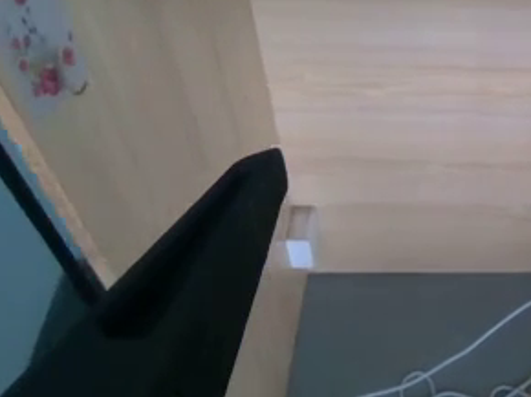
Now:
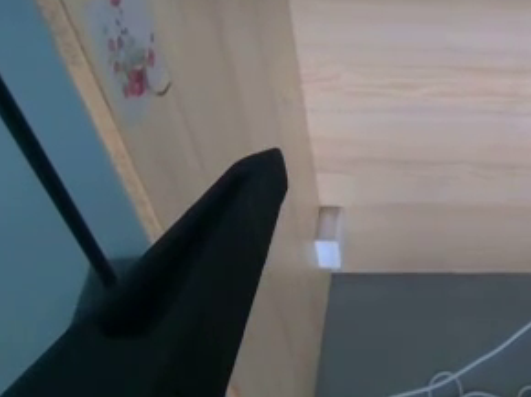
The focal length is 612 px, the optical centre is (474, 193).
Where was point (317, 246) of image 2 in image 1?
[289, 246]
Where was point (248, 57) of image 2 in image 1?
[197, 56]
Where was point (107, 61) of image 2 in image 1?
[10, 59]
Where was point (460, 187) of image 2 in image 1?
[431, 187]
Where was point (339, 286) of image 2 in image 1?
[314, 286]
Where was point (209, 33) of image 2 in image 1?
[146, 32]
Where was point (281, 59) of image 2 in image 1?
[240, 58]
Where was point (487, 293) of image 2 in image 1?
[462, 293]
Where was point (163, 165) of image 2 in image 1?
[85, 164]
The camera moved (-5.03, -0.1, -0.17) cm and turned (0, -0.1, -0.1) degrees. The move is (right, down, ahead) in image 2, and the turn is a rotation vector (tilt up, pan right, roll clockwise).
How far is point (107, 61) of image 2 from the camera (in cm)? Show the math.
Same point in image 1: (10, 59)
Lens distortion: small
With the camera's turn undone = (10, 59) rotated by (0, 0.1, 0.1) degrees = (12, 58)
Parallax in x = 12 - 107 = -95 px
Pixels from centre = 12 - 474 = -462 px
Depth = (focal length * move right - pixels from centre * move ahead) / parallax = (612 * (-5.03) - (-462) * (-0.17)) / (-95) = (-3078.36 - 78.54) / (-95) = -3156.9 / (-95) = 33.2 cm
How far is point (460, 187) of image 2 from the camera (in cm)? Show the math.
Same point in image 1: (431, 187)
Lens distortion: small
With the camera's turn undone = (431, 187) rotated by (0, 0.1, 0.1) degrees = (432, 187)
Parallax in x = 432 - 460 = -28 px
Pixels from centre = 432 - 474 = -42 px
Depth = (focal length * move right - pixels from centre * move ahead) / parallax = (612 * (-5.03) - (-42) * (-0.17)) / (-28) = (-3078.36 - 7.14) / (-28) = -3085.5 / (-28) = 110.2 cm
